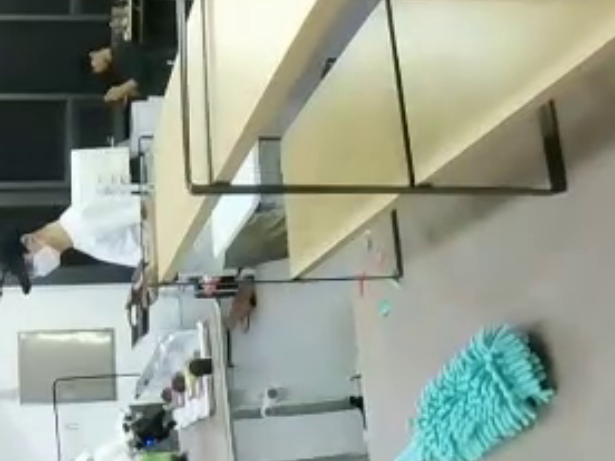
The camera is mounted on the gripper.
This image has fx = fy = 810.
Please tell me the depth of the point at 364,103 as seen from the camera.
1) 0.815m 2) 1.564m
1) 0.815m
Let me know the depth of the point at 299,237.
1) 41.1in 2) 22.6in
1) 41.1in
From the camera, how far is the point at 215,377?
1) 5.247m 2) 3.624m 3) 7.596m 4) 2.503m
4) 2.503m
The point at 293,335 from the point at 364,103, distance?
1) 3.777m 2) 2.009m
1) 3.777m
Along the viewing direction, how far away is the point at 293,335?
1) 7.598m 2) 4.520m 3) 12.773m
2) 4.520m
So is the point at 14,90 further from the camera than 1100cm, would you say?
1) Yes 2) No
2) No
